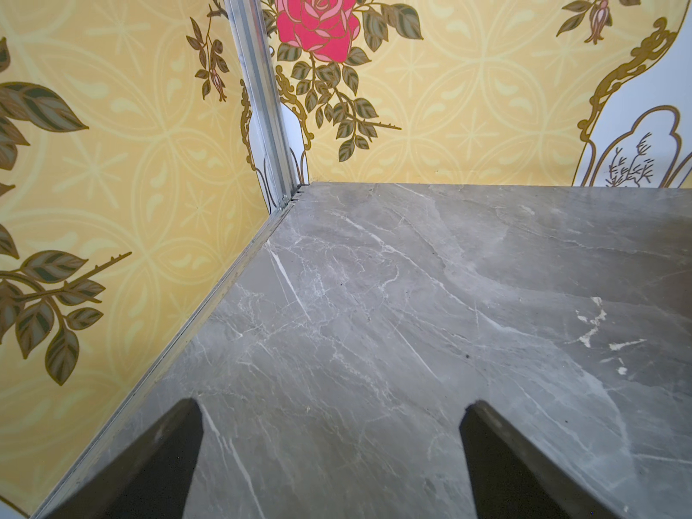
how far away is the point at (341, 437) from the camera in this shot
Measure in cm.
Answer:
21.3 centimeters
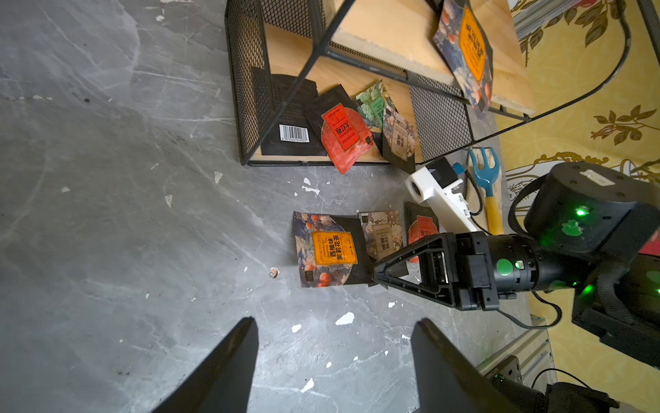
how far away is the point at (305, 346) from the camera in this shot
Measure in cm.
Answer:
24.1 centimeters
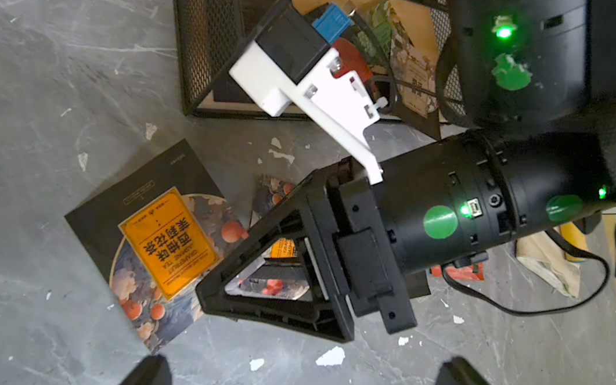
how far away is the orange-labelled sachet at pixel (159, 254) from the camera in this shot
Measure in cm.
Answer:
24.1 centimeters
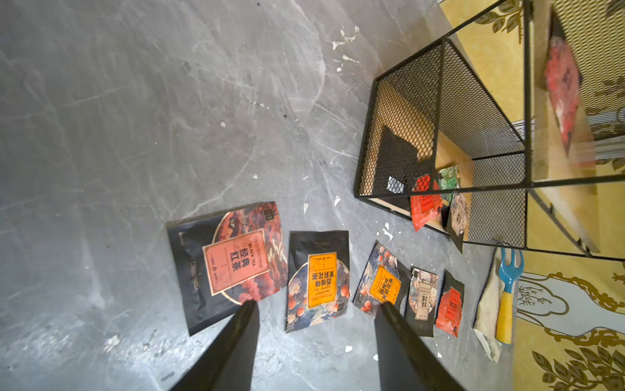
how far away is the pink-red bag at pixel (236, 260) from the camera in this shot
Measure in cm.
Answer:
18.8 centimeters
